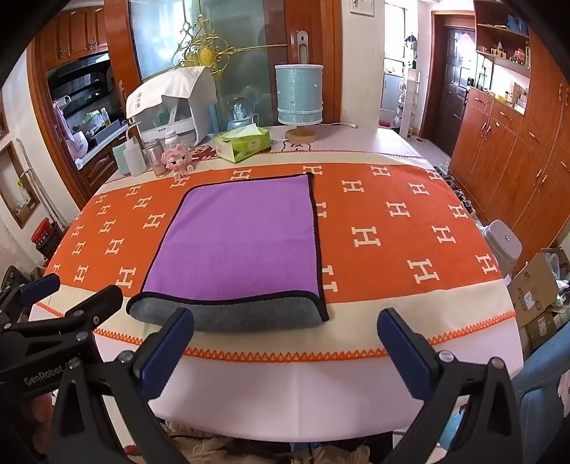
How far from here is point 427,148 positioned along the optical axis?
90.25 inches

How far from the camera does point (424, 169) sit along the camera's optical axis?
1.651 feet

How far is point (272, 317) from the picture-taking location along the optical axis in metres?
0.259

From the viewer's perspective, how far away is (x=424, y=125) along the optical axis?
92.84 inches

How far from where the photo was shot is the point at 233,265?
1.081 feet

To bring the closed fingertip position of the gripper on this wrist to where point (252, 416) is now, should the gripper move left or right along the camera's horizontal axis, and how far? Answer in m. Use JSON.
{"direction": "left", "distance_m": 0.039}

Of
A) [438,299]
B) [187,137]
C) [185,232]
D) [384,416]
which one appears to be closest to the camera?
[384,416]

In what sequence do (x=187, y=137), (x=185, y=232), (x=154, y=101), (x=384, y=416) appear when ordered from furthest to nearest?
(x=187, y=137) > (x=154, y=101) > (x=185, y=232) > (x=384, y=416)

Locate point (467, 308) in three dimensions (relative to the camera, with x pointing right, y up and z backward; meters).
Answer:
(0.290, -0.100, -0.246)

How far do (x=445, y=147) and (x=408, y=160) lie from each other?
2689 mm

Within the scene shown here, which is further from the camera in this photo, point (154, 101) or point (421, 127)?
point (421, 127)

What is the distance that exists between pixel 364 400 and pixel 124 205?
2.250ft

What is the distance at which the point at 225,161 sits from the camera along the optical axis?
0.572 m

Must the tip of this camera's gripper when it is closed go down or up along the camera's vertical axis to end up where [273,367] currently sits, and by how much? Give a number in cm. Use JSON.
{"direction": "down", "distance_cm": 11.0}

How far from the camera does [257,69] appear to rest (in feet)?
2.030

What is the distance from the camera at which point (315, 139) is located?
0.640 m

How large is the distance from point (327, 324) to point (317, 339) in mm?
24

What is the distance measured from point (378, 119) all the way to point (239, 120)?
536mm

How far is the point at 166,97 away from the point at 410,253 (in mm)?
790

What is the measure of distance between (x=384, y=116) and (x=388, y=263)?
3.275m

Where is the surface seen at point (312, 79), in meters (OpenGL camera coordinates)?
(0.071, 0.445, -0.460)

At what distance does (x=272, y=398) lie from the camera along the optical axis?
0.208 metres

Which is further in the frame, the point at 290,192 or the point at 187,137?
the point at 187,137

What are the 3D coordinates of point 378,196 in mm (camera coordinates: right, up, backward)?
(198, 104, -429)

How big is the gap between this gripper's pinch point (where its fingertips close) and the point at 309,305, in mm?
137

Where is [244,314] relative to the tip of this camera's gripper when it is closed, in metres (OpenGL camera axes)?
(-0.054, -0.053, -0.137)
